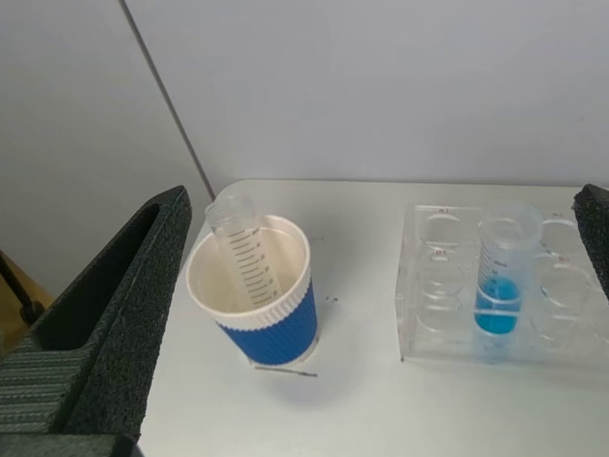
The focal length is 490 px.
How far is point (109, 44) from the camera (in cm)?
42.5
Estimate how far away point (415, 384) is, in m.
0.346
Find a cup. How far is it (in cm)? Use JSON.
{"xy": [273, 331], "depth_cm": 31.3}
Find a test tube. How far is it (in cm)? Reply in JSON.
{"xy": [232, 219], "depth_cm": 34.1}
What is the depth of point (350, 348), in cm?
37.3
